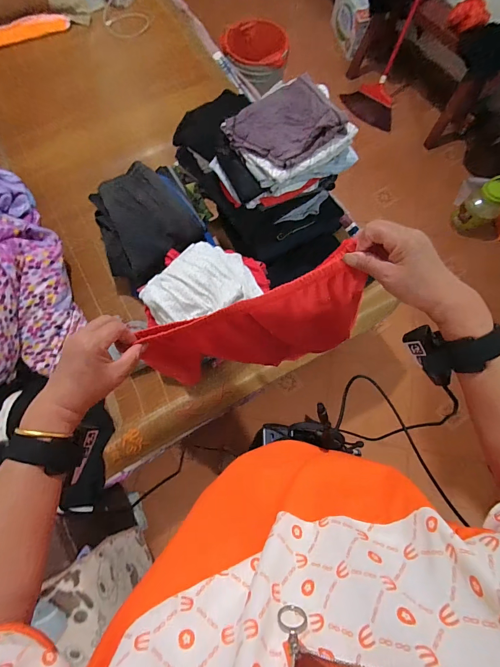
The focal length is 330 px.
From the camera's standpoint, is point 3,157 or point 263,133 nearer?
point 263,133

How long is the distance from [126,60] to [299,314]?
5.209 ft

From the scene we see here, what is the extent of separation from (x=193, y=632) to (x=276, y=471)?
166mm

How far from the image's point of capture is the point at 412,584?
223 millimetres

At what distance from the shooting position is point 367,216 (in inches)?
56.61

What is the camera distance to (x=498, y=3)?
4.697 ft

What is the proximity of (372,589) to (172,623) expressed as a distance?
0.134 meters

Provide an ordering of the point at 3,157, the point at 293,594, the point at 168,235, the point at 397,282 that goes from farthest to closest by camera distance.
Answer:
the point at 3,157 > the point at 168,235 > the point at 397,282 > the point at 293,594

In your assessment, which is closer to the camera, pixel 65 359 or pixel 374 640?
pixel 374 640

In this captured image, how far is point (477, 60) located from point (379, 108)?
0.438 m

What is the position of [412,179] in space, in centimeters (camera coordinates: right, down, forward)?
(92.7, -87.7, 188.0)

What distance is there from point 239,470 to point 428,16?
7.356ft

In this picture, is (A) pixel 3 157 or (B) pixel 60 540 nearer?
(B) pixel 60 540

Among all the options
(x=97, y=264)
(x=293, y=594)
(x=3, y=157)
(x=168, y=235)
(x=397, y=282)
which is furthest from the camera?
(x=3, y=157)

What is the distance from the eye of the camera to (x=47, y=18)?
53.85 inches

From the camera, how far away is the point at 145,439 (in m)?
0.887

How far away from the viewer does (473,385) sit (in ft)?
1.147

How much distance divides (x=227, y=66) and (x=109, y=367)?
4.849 feet

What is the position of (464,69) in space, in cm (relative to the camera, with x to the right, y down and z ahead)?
(101.7, -124.8, 156.0)

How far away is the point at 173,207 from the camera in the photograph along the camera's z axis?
92.8cm

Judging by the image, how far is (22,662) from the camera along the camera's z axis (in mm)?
230

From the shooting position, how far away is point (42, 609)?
0.731 meters

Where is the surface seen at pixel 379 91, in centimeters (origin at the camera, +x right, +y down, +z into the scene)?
(70.1, -130.8, 178.0)
